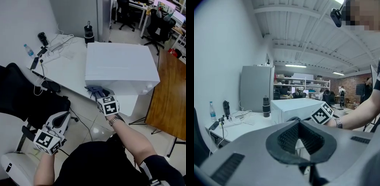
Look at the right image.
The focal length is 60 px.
Question: At what distance from the camera does the microwave @ (294, 107) appear? Use m. Reply in plain English.
Answer: About 0.36 m.

Question: When you look at this picture and think about how far things are from the camera, which would you say is nearer, the spot at pixel (258, 61) or the spot at pixel (286, 64)? Reply in plain English.
Answer: The spot at pixel (258, 61) is closer to the camera.

Question: What depth does the camera see the spot at pixel (288, 97) at? Use m. Reply in plain English.
Answer: It's about 2.99 m away.

Question: From where this photo was taken, how far away is the spot at pixel (347, 96)? Use m. Reply in plain English.
Answer: The camera is 3.15 m from the spot at pixel (347, 96).

Question: Report the depth value at the spot at pixel (311, 71). Use m. Reply in plain English.
Answer: That's 3.88 m.

